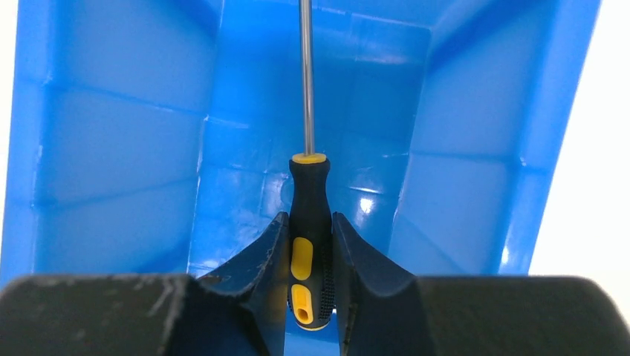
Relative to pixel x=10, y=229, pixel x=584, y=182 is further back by 100 millimetres.
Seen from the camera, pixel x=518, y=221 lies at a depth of 88 millimetres.
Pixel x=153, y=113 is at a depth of 143 millimetres.
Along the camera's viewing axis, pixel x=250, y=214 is 204 millimetres out.
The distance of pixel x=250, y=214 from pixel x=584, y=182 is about 207 millimetres.
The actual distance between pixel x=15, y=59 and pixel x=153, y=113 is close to 56 millimetres.
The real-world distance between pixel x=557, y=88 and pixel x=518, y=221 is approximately 37 millimetres.
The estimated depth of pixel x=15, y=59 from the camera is 88 millimetres.
